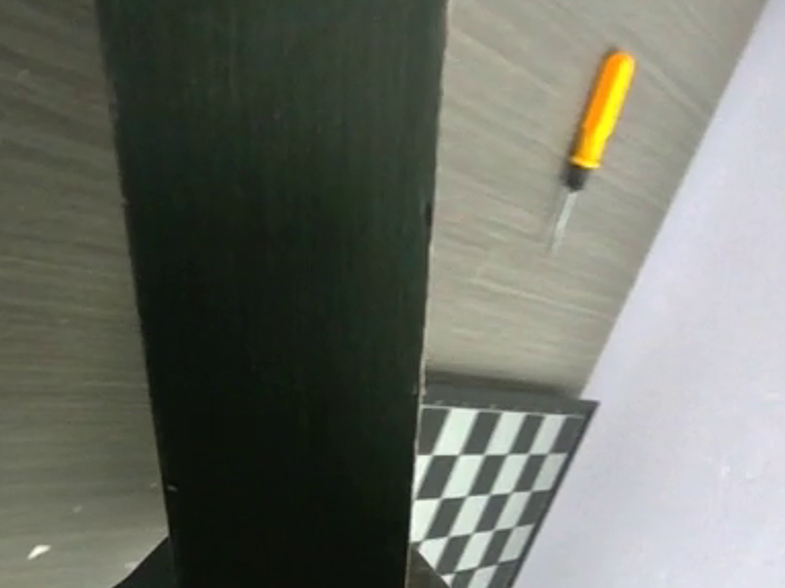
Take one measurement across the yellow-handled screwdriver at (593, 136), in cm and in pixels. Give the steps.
Physical size ≈ 14.0 cm
Opposite edges: (550, 254), (624, 53)
Size in pixels = √((624 − 550)² + (254 − 53)²) = 214 px
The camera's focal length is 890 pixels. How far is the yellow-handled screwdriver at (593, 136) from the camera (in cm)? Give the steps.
Distance = focal length × physical size / size in pixels = 890 × 14.0 / 214 = 58.2 cm
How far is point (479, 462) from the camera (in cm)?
66.6
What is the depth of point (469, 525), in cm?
70.0
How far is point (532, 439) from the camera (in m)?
0.714
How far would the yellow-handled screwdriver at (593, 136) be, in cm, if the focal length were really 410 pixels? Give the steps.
Distance = focal length × physical size / size in pixels = 410 × 14.0 / 214 = 26.8 cm
